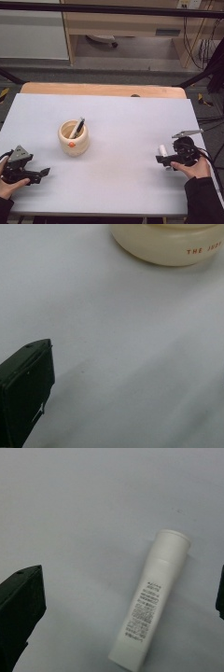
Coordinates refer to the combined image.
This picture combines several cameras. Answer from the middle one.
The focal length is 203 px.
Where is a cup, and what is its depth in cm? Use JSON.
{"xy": [170, 242], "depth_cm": 14.1}
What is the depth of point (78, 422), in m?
0.107
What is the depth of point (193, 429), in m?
0.107
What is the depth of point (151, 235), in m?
0.142
